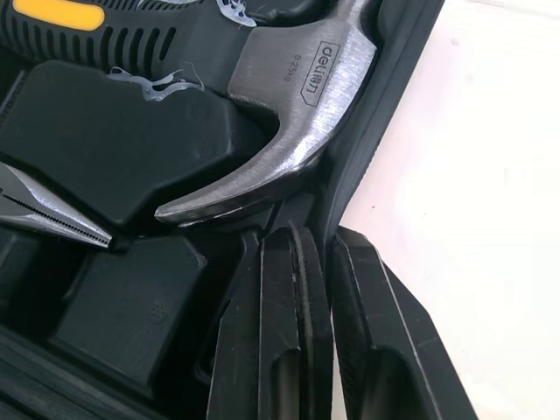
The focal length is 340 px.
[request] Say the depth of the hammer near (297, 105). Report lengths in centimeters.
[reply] Depth: 9.5 centimeters.
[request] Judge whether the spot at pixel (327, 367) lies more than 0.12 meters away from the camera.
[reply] No
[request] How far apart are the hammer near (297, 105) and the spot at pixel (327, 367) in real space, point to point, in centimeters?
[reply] approx 6.6 centimeters
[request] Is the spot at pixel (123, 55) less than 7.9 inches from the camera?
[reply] Yes
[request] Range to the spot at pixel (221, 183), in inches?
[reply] Close to 3.7 inches.
